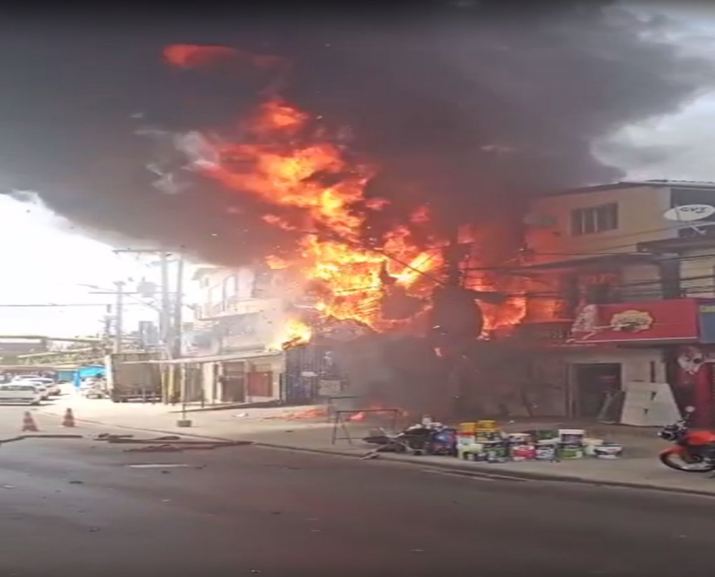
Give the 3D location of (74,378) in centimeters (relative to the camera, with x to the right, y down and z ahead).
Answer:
(-2104, 669, 7712)

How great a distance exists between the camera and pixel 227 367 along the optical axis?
46.0 meters

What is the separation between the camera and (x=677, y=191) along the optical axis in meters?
28.7

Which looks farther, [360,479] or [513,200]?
[513,200]

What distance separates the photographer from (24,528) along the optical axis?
32.6ft

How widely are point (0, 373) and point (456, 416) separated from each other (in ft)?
188

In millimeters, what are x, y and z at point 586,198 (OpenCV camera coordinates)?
(6460, -2543, 29328)

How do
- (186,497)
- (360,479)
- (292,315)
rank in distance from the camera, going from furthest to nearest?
(292,315)
(360,479)
(186,497)

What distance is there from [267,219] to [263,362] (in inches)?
664

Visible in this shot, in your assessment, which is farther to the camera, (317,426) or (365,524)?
(317,426)

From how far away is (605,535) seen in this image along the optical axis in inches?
383

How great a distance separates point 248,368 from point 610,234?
20.1m

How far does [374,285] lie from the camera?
2944 cm

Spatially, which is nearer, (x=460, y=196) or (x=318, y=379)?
(x=460, y=196)

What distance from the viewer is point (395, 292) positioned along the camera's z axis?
29156mm

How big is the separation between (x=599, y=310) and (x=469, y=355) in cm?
490

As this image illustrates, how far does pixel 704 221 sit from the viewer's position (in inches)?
1066

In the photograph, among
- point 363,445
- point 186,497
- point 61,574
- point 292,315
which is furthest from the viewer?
point 292,315

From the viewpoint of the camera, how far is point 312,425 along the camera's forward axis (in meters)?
28.1

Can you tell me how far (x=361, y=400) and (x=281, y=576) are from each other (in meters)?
21.7

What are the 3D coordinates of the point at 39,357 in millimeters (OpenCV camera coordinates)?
(-22849, 4975, 74500)

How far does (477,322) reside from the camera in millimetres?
28969

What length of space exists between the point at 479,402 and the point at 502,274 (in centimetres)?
374
